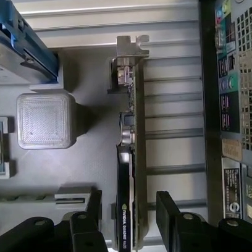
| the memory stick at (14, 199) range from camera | 24.7 centimetres. |
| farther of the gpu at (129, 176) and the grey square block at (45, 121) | The gpu. |
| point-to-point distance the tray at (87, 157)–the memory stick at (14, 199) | 8.7 centimetres. |
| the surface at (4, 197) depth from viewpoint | 25.5 centimetres. |
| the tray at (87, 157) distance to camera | 26.1 centimetres. |
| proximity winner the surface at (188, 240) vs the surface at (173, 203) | The surface at (188, 240). |
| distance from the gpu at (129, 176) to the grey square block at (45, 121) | 9.0 centimetres. |
